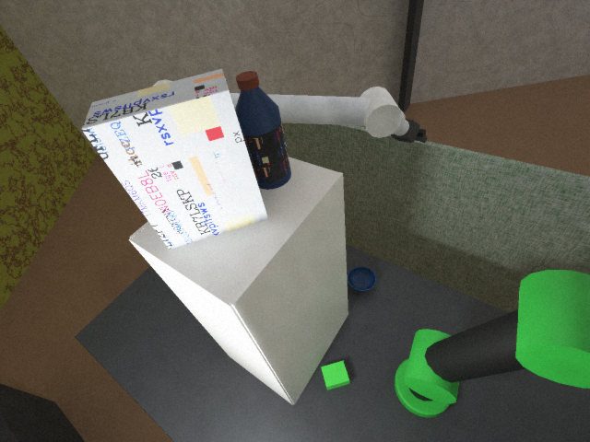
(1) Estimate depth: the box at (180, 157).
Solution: Around 36.9 cm
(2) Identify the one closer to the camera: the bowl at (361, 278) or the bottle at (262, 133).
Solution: The bottle
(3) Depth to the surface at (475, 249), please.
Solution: Around 121.7 cm
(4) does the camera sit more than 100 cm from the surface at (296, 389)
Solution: No
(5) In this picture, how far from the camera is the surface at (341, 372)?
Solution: Around 79.6 cm
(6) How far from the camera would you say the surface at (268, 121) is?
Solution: Around 44.2 cm
